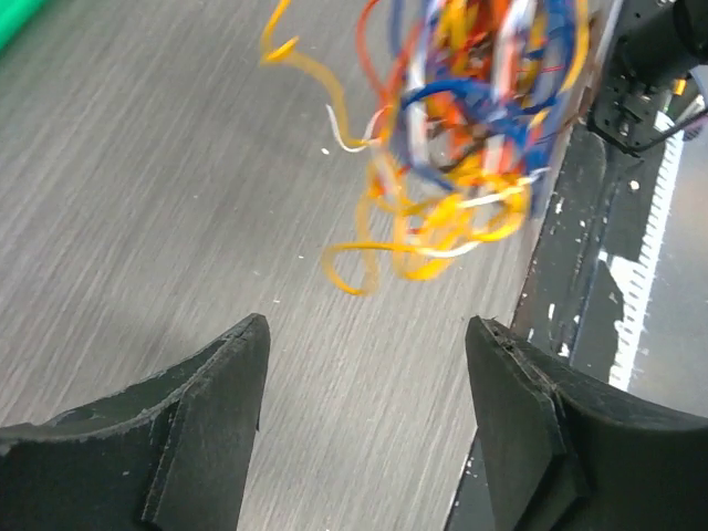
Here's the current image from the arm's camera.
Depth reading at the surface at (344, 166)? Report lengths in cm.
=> approx. 35.4 centimeters
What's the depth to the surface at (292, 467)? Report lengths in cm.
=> approx. 30.8 centimeters
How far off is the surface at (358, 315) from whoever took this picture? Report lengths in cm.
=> approx. 33.8 centimeters
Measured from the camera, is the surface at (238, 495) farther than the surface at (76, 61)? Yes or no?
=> no
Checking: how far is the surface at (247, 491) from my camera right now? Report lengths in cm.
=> approx. 29.8 centimeters
